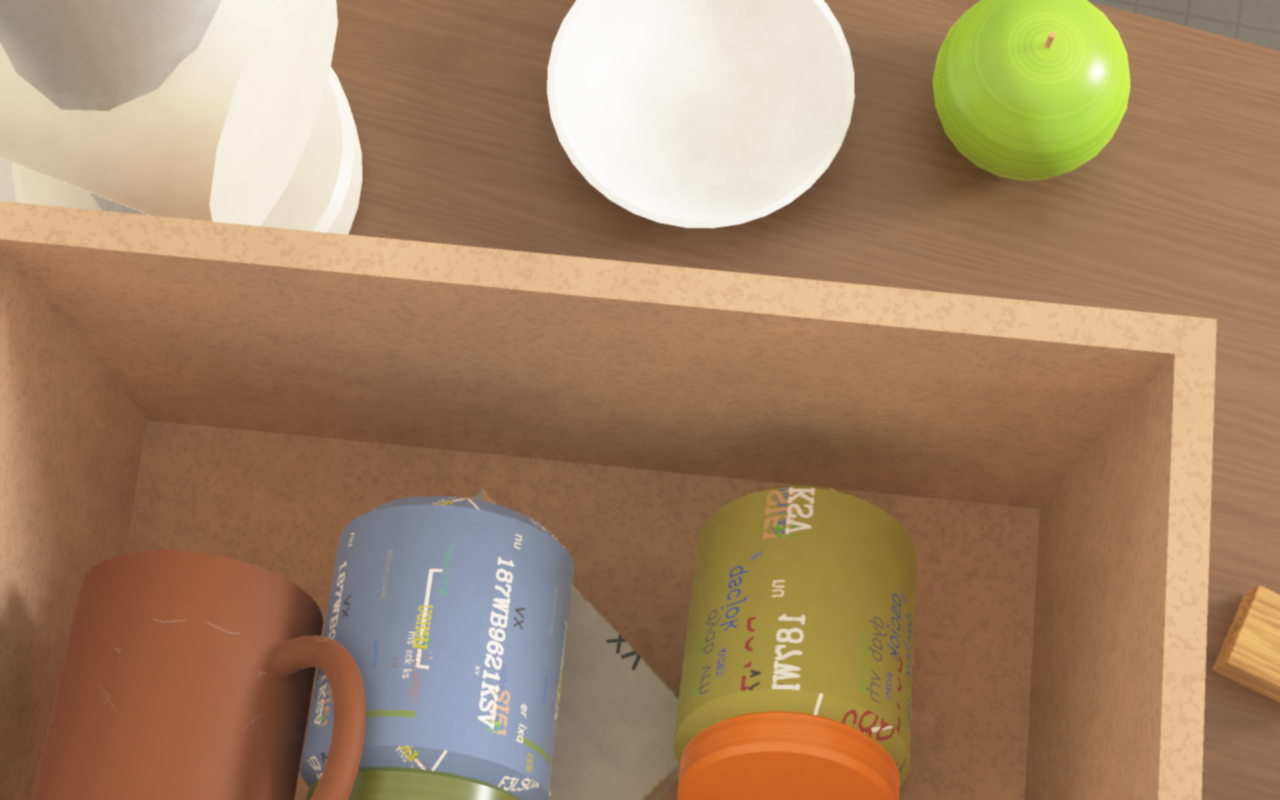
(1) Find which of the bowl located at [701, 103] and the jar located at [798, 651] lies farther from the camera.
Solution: The bowl
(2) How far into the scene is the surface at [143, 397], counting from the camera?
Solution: About 82.2 centimetres
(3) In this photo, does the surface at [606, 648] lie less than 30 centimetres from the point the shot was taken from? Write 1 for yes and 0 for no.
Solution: 0
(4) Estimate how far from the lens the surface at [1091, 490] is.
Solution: About 74.9 centimetres
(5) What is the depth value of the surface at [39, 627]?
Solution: About 73.8 centimetres
